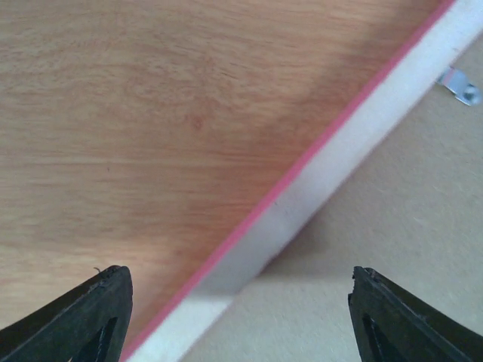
What would it take, sideways and vertically, for the arm to point at the small metal clip at (453, 78), in cm? A rough figure will do. Leave out the unit. Count right and up as positive.
+8, +6

What advance is still needed to bring the fingertips level with the small metal clip at (453, 78), in cm? A rough figure will do. Leave out the unit.
5

